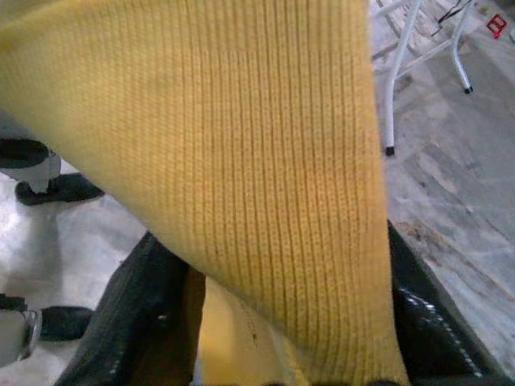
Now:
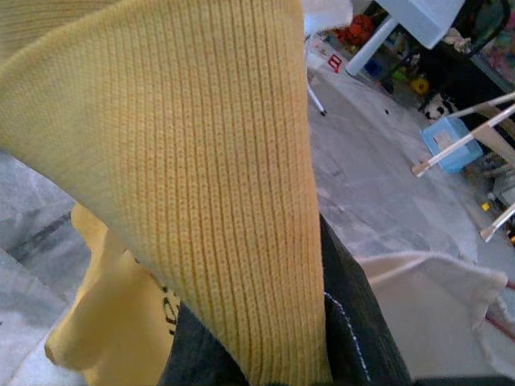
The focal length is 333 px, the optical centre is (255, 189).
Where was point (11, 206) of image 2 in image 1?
hidden
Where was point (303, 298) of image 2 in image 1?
moved
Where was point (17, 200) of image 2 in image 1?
hidden
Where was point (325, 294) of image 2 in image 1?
on the gripper
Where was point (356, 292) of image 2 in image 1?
on the gripper
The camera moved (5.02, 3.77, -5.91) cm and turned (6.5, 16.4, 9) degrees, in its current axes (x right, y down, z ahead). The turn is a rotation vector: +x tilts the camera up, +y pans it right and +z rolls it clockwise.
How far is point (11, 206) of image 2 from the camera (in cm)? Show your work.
Same point in image 1: hidden, so can't triangulate
Depth ≈ 80.2 cm
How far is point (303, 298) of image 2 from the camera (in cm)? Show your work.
Same point in image 1: it moved, so can't triangulate
Depth ≈ 6.1 cm
